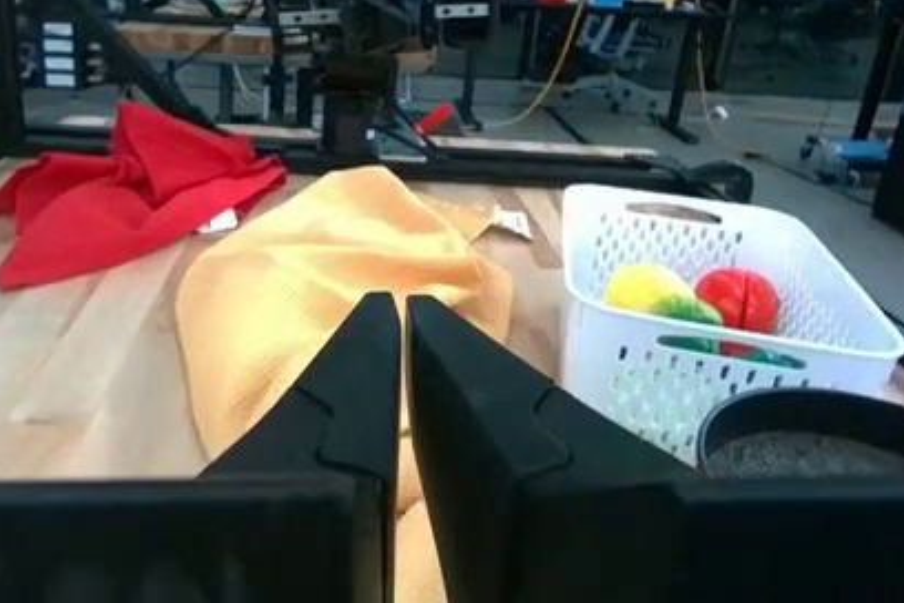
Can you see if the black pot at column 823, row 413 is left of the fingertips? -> no
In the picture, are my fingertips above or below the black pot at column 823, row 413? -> above
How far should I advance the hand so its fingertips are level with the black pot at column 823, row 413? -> 4.6 inches
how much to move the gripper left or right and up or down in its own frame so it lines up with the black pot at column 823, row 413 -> right by 6.2 inches / down by 4.1 inches
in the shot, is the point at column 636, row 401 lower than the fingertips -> yes
